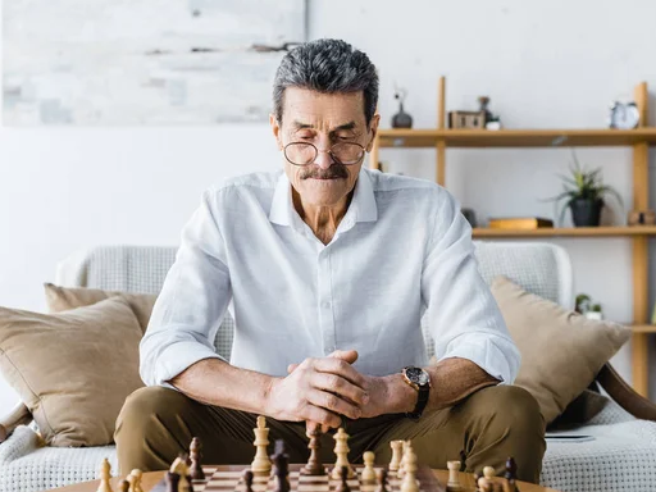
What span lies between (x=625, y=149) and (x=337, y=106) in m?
2.47

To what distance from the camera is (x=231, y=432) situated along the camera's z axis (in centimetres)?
177

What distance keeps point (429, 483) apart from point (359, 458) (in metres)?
0.50

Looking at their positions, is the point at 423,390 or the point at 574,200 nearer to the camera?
the point at 423,390

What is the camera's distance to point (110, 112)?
3858mm

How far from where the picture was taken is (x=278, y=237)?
2.00 m

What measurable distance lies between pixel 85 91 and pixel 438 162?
4.87 ft

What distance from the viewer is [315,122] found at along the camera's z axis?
1860 mm

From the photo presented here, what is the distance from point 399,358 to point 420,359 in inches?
2.9

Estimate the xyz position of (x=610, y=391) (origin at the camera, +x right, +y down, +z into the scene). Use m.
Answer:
(0.78, 0.40, 2.58)

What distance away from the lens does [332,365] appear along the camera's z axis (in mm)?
1565

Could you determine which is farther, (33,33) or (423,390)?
(33,33)

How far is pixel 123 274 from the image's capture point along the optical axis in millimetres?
2815

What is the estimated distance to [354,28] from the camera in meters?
3.92

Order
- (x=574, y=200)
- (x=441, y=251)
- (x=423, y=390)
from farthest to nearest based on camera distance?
(x=574, y=200), (x=441, y=251), (x=423, y=390)

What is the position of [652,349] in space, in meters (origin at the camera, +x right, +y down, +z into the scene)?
(1.39, 0.44, 4.00)

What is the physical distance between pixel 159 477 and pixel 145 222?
250cm

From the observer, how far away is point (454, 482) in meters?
1.36

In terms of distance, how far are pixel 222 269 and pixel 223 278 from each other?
20mm

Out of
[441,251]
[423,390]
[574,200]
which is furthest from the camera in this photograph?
[574,200]

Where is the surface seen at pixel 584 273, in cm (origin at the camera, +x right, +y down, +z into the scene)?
(109, 12, 397)

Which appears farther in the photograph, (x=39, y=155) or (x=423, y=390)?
(x=39, y=155)

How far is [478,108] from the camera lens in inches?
154
